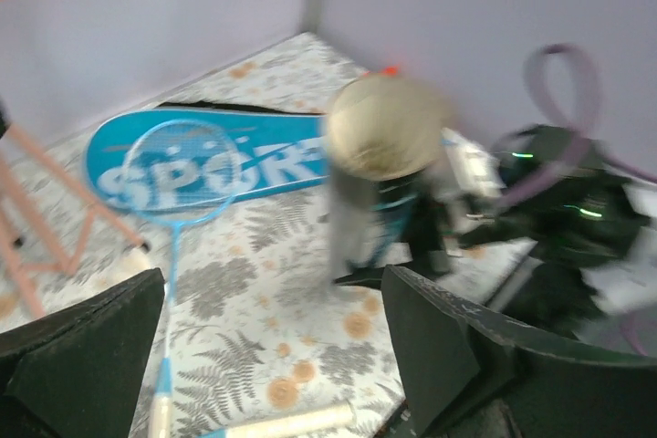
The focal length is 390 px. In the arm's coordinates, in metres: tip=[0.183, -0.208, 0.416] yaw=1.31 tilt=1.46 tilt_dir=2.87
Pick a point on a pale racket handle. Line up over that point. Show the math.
Pale racket handle: pixel (161, 415)
Spot straight below the gripper: (243, 419)
Error right in the image ≈ -0.098 m
Error up in the image ≈ -0.002 m
Image right, in the arm's axes = (cos(yaw), sin(yaw)) = (cos(1.31), sin(1.31)) = (0.258, 0.966)
Image up, in the arm's axes = (-sin(yaw), cos(yaw)) = (-0.966, 0.258)
Move = error right * image right + error up * image up = -0.098 * (0.258, 0.966) + (-0.002) * (-0.966, 0.258) = (-0.023, -0.095) m
Target = tip + move = (0.183, -0.208) + (-0.023, -0.095) = (0.160, -0.303) m
Length of the move = sqrt((-0.023)^2 + (-0.095)^2) = 0.098 m
Lined up before the move (within 0.02 m)? 0.098 >= 0.02, so no
